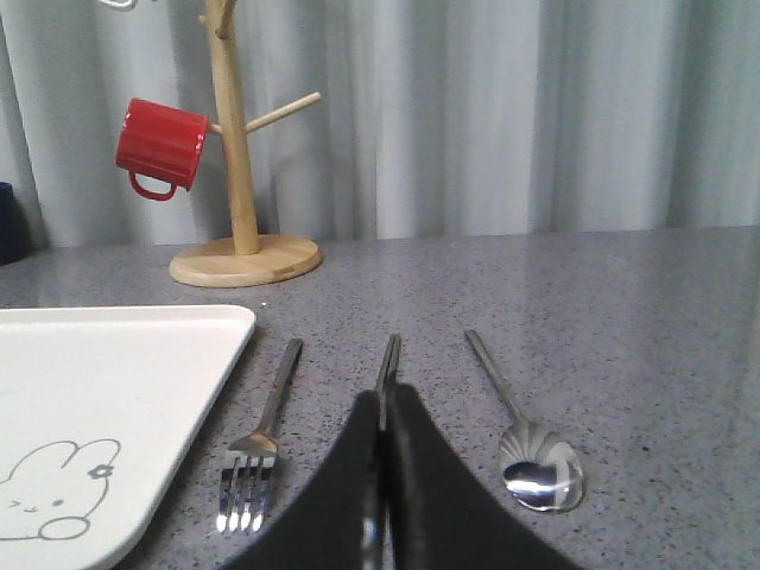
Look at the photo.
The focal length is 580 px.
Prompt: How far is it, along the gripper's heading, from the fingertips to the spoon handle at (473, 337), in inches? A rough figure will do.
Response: 11 inches or so.

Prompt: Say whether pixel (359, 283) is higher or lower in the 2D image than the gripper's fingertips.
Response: Pixel (359, 283) is higher in the 2D image.

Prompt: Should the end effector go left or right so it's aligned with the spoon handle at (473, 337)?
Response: Easy: right.

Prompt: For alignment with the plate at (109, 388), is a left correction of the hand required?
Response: Yes.

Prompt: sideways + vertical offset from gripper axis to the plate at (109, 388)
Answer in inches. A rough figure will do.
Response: To center the plate at (109, 388) on the tool axis, the gripper moves 7 inches to the left and 5 inches down.

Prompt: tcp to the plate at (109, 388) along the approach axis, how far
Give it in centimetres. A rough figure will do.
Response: About 21 centimetres.

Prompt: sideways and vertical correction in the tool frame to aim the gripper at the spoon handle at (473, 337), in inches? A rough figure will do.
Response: You'd move 2 inches to the right and 5 inches down.

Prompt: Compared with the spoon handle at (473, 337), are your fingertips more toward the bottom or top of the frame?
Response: The fingertips are nearer the bottom of the frame than the spoon handle at (473, 337).

